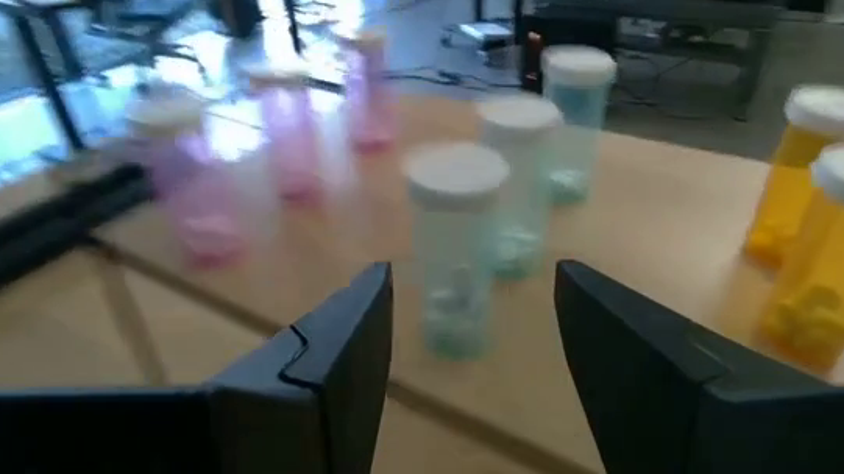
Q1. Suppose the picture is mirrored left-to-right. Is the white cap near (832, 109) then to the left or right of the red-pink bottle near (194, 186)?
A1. left

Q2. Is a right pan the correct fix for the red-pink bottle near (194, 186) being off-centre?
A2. no

